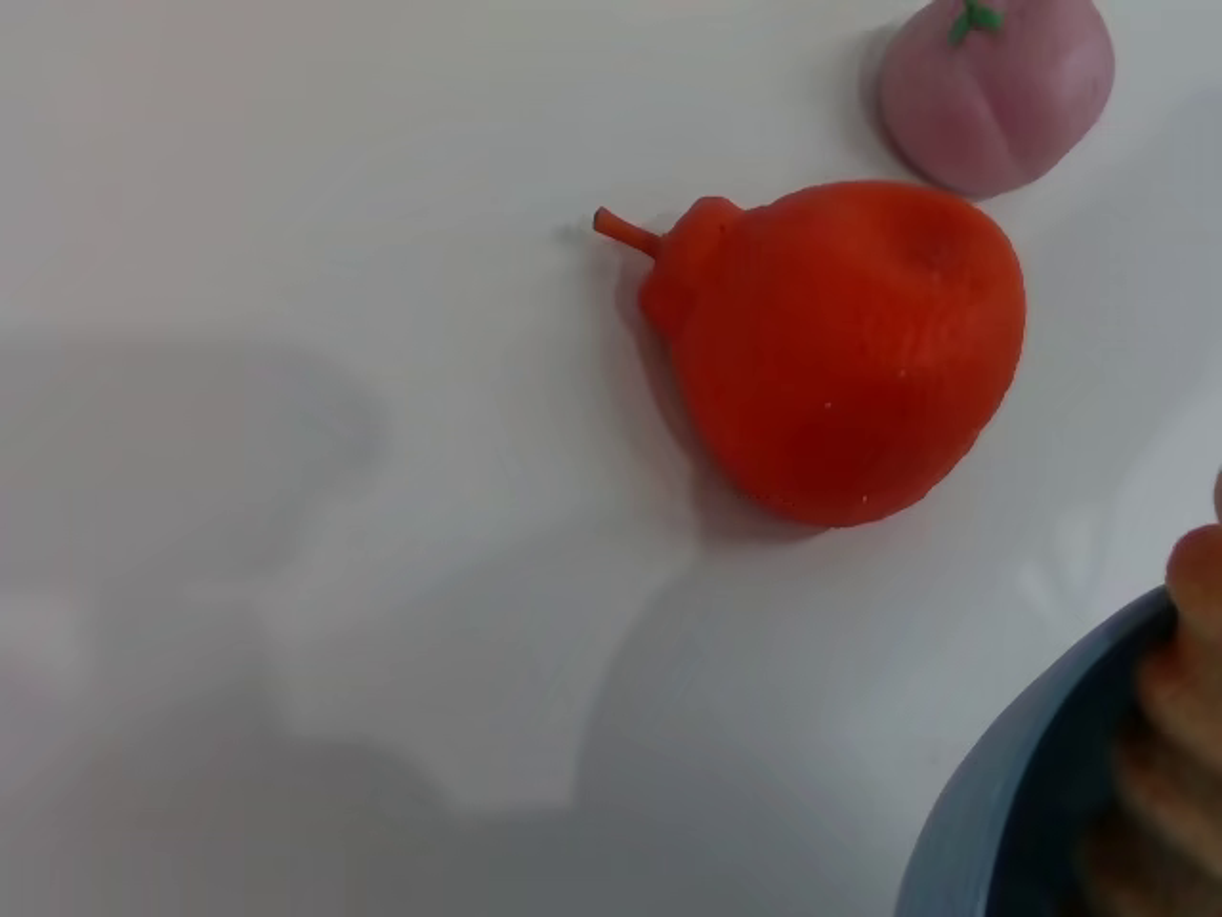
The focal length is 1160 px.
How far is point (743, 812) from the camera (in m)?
0.26
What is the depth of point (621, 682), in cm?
26.3
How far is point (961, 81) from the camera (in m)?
0.33
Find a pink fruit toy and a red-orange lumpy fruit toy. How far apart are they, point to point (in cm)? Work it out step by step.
Pink fruit toy: at (993, 79), depth ~ 32.8 cm
Red-orange lumpy fruit toy: at (841, 352), depth ~ 24.8 cm
Difference across the image ~ 10.2 cm
Depth difference = 32.8 - 24.8 = 8.0 cm
Distance = sqrt(difference across the image**2 + depth difference**2) = sqrt(10.2**2 + 8.0**2) = 13.0 cm
